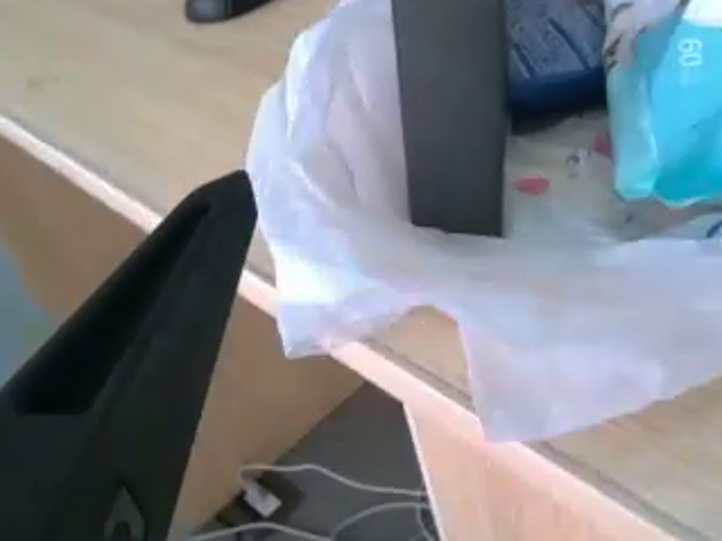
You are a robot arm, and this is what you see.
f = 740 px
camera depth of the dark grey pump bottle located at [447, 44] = 19 cm
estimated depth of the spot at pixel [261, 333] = 133 cm
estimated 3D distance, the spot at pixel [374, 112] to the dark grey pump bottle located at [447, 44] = 9 cm
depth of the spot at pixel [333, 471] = 145 cm
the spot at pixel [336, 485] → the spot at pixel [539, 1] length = 122 cm
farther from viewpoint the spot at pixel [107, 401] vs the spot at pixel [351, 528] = the spot at pixel [351, 528]
